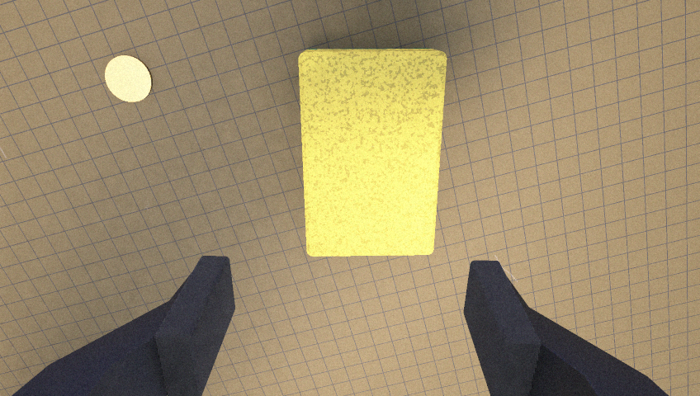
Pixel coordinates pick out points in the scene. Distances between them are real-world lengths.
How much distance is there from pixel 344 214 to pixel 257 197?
0.060m

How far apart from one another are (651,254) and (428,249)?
0.494 ft

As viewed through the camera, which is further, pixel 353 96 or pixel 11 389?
pixel 11 389

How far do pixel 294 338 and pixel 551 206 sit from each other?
181 millimetres

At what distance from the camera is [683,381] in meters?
0.316

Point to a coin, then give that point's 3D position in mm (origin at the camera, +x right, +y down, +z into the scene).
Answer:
[128, 78], at (-115, -62, 234)

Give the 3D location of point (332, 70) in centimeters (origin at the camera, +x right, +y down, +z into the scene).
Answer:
(-0.8, -5.8, 20.5)

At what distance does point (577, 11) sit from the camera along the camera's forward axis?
0.748 ft

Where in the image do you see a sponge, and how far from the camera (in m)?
(371, 148), 0.218 m

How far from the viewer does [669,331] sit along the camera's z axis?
0.300 metres

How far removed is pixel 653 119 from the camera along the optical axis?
24.9 centimetres

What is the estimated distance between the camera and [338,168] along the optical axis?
0.727 ft

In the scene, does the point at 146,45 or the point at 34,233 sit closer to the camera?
the point at 146,45

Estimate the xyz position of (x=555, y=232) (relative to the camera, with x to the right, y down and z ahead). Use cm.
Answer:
(12.4, 2.1, 27.2)

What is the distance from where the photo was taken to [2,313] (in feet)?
0.937

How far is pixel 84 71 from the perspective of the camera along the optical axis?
9.22 inches

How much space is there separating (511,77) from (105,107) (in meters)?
0.217

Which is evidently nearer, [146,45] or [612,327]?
[146,45]

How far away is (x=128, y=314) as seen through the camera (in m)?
0.288
